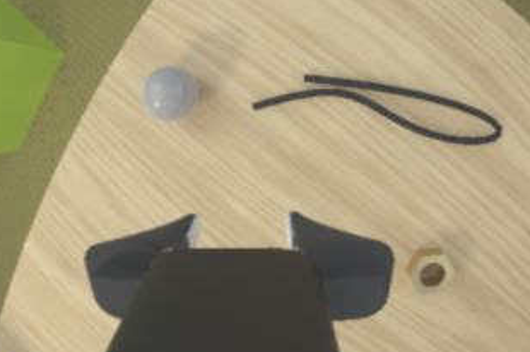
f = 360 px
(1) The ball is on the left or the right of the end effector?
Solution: left
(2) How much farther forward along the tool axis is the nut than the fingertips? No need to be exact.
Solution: approx. 8 cm
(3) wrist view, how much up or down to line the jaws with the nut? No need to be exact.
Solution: down 9 cm
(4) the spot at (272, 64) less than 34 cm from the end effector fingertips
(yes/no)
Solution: yes
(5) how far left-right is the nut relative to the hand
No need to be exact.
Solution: right 14 cm
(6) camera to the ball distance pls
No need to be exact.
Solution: approx. 24 cm
